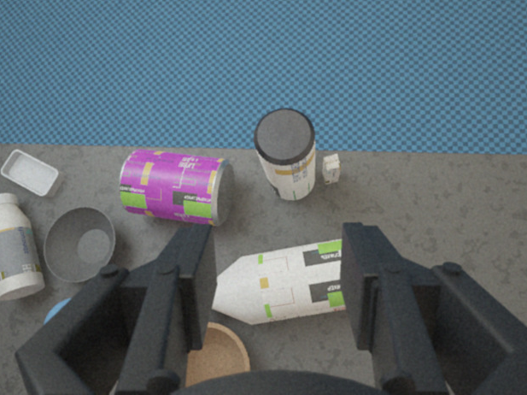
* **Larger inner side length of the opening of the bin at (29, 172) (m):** 0.074
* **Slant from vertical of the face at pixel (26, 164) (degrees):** 90
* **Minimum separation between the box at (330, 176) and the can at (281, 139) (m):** 0.010
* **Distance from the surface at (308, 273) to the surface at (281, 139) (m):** 0.127
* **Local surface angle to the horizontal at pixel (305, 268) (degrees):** 15
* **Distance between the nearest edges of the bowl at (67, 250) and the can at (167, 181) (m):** 0.024
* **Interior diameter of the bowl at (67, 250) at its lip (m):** 0.084
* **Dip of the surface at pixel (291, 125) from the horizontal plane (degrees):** 0
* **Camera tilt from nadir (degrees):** 16
